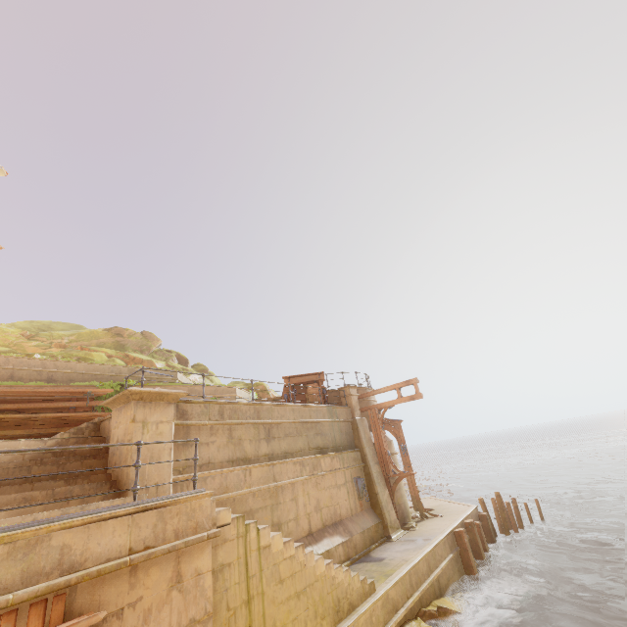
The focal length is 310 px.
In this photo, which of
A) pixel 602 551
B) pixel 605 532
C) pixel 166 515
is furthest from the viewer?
pixel 605 532

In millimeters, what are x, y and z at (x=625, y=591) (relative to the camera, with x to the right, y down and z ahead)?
(11508, 10244, 11562)

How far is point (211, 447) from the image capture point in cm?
974

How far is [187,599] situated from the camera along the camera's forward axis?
17.3 ft

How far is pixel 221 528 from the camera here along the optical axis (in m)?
6.21

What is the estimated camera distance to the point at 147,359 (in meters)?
26.1

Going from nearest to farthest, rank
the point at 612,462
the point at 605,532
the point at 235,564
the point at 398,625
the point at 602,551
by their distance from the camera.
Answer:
the point at 235,564 < the point at 398,625 < the point at 602,551 < the point at 605,532 < the point at 612,462

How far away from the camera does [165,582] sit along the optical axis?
511 cm

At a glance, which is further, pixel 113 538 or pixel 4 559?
pixel 113 538

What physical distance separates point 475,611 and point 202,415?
39.2 ft

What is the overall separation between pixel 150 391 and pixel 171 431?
4.11 feet

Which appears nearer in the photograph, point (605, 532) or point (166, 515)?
point (166, 515)

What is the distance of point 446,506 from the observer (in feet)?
61.5

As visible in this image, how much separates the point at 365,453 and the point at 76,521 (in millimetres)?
12994

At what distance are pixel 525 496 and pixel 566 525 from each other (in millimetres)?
11509

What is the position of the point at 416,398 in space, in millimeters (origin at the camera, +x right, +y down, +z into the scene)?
(5211, 4272, 15805)

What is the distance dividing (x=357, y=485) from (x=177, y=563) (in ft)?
34.6

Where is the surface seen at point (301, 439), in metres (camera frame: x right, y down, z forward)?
(-0.51, 5.20, 12.96)

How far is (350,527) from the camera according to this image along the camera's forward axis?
41.4 feet

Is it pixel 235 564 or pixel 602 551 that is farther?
pixel 602 551

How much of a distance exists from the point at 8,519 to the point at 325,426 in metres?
10.9

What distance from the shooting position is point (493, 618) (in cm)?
1127

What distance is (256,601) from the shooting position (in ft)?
20.3
